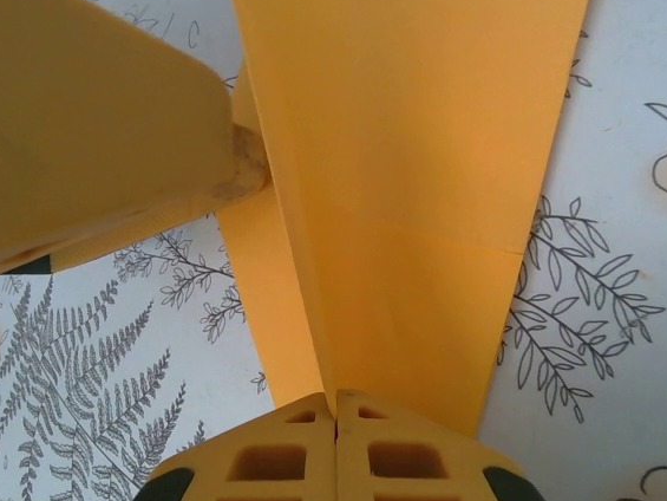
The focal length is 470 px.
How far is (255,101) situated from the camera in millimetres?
132

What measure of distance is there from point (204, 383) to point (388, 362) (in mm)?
58

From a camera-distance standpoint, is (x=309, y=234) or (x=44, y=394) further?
(x=44, y=394)

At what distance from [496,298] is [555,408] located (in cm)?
2.2

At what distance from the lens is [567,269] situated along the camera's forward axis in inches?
3.35

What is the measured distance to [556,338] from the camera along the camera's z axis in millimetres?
84

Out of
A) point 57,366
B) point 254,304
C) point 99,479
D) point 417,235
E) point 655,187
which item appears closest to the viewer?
point 655,187

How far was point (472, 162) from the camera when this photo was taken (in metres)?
0.10

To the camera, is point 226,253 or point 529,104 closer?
point 529,104

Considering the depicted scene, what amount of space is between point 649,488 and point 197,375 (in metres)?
0.11

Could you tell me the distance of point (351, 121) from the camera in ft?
0.38

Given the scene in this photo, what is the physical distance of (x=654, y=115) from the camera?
0.08 metres

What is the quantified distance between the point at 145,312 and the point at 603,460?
0.13m

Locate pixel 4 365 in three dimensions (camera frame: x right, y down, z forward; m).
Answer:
(-0.141, 0.049, 0.197)

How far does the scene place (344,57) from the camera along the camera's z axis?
4.74 inches

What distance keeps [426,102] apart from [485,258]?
3.8 centimetres

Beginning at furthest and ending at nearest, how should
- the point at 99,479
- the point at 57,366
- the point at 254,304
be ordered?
1. the point at 57,366
2. the point at 99,479
3. the point at 254,304

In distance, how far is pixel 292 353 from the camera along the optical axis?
115 mm

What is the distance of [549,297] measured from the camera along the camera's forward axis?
0.09m

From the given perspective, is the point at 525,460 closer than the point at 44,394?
Yes

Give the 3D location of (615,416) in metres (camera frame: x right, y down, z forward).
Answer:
(0.047, 0.028, 0.077)

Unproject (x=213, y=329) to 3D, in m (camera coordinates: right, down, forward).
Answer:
(-0.034, 0.022, 0.132)

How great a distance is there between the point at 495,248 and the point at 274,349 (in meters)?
0.06
